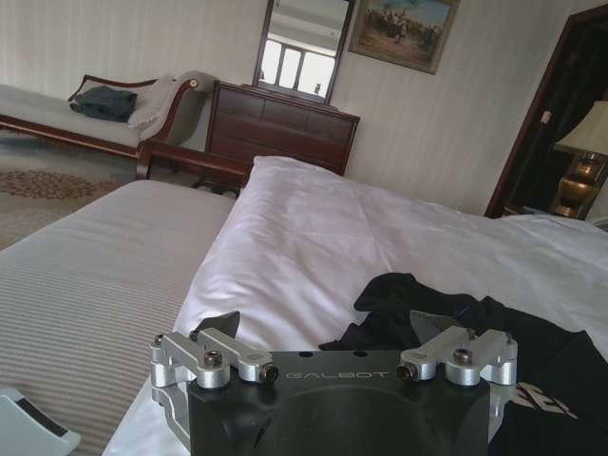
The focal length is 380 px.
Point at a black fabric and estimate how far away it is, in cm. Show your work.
Pixel: (106, 104)
Opposite edges: (75, 96), (133, 108)
Span in pixels = √((133 − 75)² + (108 − 96)²) = 59 px
True span ≈ 43.1 cm
Depth = focal length × true span ÷ span in pixels = 380 × 43.1 ÷ 59 = 277.6 cm
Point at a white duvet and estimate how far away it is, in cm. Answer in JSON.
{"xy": [307, 235], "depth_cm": 84.5}
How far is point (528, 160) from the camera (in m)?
3.44
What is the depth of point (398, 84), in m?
3.36
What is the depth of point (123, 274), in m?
0.82
